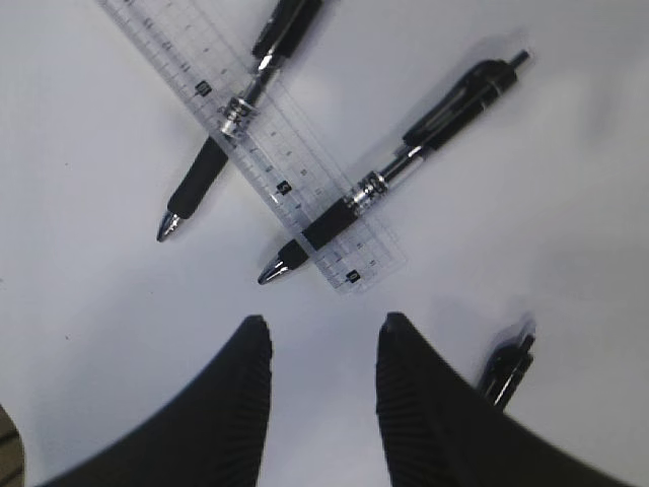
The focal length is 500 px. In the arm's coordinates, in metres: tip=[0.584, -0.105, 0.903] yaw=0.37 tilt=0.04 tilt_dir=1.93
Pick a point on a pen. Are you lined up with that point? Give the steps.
Pen: at (490, 78)
Where the gripper would land: (317, 193)
Error right in the picture ≈ 0.069 m
Error up in the picture ≈ 0.048 m
Picture right, in the arm's axes = (cos(yaw), sin(yaw)) = (cos(0.37), sin(0.37)) = (0.932, 0.362)
Picture up, in the arm's axes = (-sin(yaw), cos(yaw)) = (-0.362, 0.932)
Move = error right × picture right + error up × picture up = 0.069 × (0.932, 0.362) + 0.048 × (-0.362, 0.932) = (0.047, 0.070) m
New position = tip + move = (0.584, -0.105) + (0.047, 0.070) = (0.631, -0.035) m
Length of the move = √(0.047² + 0.070²) = 0.084 m
Lined up (within 0.02 m)? 0.084 ≥ 0.02, so no
